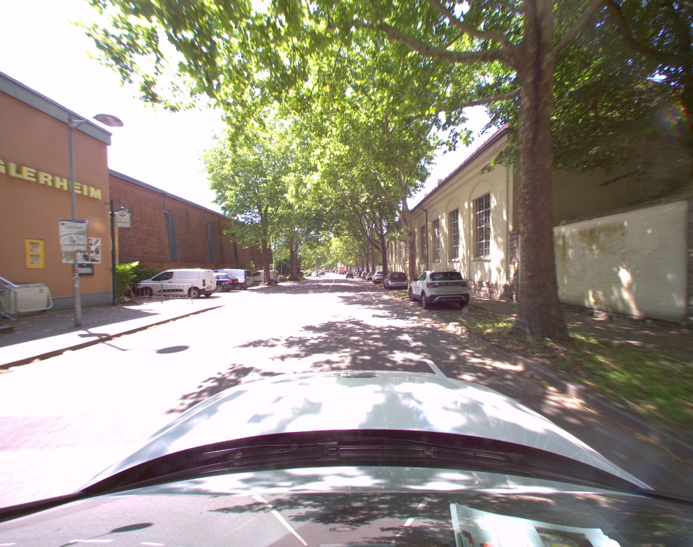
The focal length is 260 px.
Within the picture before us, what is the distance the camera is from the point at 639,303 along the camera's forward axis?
20.1 ft

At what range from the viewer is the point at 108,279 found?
11740 millimetres

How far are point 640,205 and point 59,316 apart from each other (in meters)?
17.4

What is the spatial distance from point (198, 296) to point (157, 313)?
20.1 feet

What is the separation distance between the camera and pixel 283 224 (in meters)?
27.4

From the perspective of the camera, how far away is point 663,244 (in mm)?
5617

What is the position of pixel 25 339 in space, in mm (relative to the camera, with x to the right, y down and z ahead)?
(-7497, 1535, 5970)

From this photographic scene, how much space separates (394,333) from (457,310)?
4.51 m

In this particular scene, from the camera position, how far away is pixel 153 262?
58.9ft

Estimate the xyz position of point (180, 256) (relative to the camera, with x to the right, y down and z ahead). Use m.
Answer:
(-13.88, -1.22, 21.02)

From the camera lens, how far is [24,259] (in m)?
8.75

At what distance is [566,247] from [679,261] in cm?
290

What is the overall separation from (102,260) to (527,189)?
15.8 m

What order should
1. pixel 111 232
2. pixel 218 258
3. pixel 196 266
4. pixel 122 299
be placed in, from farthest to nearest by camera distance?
1. pixel 218 258
2. pixel 196 266
3. pixel 122 299
4. pixel 111 232

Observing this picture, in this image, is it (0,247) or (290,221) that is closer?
(0,247)

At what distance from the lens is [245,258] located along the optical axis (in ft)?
112

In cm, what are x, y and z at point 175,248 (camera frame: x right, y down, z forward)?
(-1401, -183, 2062)

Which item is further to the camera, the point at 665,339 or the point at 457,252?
the point at 457,252

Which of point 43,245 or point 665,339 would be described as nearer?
point 665,339

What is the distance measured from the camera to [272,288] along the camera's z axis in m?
26.5

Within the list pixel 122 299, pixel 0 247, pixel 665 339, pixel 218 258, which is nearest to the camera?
pixel 665 339

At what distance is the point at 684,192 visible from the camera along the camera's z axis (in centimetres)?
513

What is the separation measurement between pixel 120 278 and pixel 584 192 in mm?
21551
